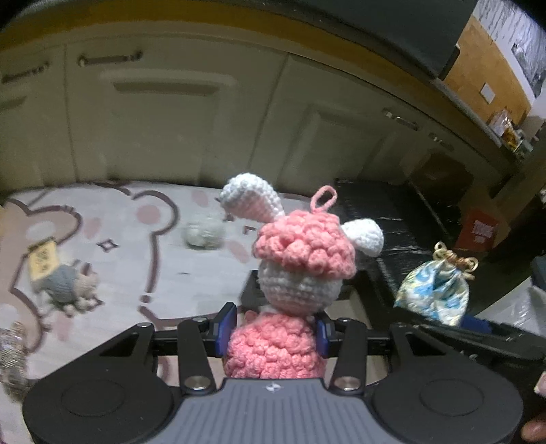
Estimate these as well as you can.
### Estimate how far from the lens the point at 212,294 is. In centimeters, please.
about 35.6 cm

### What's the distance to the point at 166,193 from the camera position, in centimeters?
about 44.4 cm

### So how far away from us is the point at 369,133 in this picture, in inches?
about 18.1 in

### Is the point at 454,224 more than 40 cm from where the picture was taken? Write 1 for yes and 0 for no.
1

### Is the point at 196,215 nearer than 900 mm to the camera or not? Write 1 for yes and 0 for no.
1

